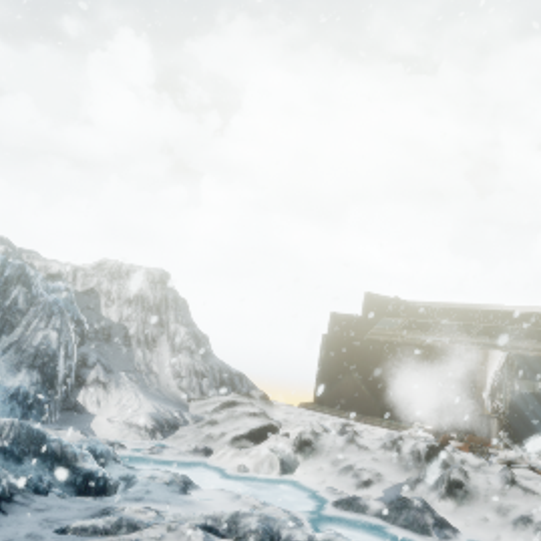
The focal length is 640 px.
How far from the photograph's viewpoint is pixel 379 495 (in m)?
16.2

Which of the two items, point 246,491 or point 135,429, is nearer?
point 246,491

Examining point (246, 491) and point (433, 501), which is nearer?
point (433, 501)

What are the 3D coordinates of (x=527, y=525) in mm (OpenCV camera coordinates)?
(5360, 5097, 13664)

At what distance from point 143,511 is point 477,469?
381 inches

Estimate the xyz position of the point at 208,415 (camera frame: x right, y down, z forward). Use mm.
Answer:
(-1860, 4705, 23923)

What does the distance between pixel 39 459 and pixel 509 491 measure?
32.6 ft

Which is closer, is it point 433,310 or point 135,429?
point 135,429

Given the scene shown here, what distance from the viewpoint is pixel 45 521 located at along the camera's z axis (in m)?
11.7

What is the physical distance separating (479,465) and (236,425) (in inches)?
290

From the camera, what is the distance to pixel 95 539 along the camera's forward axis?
1085cm

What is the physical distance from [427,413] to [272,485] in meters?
7.06

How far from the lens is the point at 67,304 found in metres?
26.4

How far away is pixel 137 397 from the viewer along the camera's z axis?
23.7 meters

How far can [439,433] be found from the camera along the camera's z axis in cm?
2127

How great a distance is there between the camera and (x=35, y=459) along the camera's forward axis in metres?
14.1

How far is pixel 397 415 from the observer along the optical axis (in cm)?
2351

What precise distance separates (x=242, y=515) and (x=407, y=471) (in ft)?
22.4

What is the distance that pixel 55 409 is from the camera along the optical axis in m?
22.0

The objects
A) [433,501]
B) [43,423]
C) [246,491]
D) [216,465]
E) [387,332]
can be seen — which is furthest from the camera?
[387,332]

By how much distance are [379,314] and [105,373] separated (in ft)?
36.3

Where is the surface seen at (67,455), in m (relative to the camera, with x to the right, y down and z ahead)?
(-3.84, 3.48, 14.46)

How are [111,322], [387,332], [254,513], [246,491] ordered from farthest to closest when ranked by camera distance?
1. [111,322]
2. [387,332]
3. [246,491]
4. [254,513]
